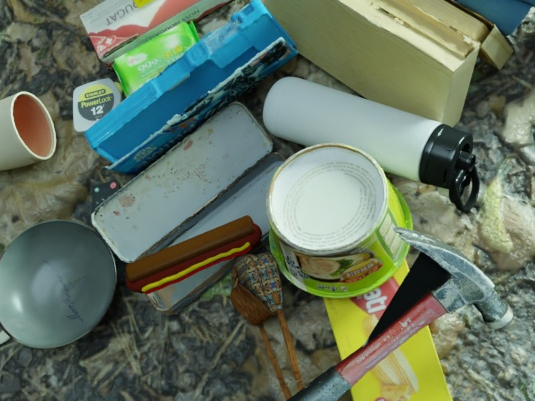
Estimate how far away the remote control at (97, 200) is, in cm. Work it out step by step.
Edge pixels: (112, 179), (120, 285)
True span parallel to the image plane: about 12.4 cm
Span in the image = sqrt((120 - 112)^2 + (285 - 179)^2) = 106 px
Focal length: about 920 px
Distance from the camera = focal length * true span / span in the image = 920 * 12.4 / 106 = 107.6 cm
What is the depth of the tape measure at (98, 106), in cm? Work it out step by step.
Edge pixels: (73, 124), (119, 86)
True span parallel to the image plane: about 7.2 cm
Span in the image = sqrt((119 - 73)^2 + (124 - 86)^2) = 60 px
Distance from the camera = focal length * true span / span in the image = 920 * 7.2 / 60 = 110.4 cm
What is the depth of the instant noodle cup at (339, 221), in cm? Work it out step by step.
Edge pixels: (337, 143), (337, 298)
True span parallel to the image plane: about 15.3 cm
Span in the image = 298 - 143 = 155 px
Distance from the camera = focal length * true span / span in the image = 920 * 15.3 / 155 = 90.8 cm
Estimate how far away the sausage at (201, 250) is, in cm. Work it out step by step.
Edge pixels: (125, 283), (260, 228)
True span parallel to the image plane: about 15.4 cm
Span in the image = sqrt((260 - 125)^2 + (283 - 228)^2) = 146 px
Distance from the camera = focal length * true span / span in the image = 920 * 15.4 / 146 = 97.0 cm
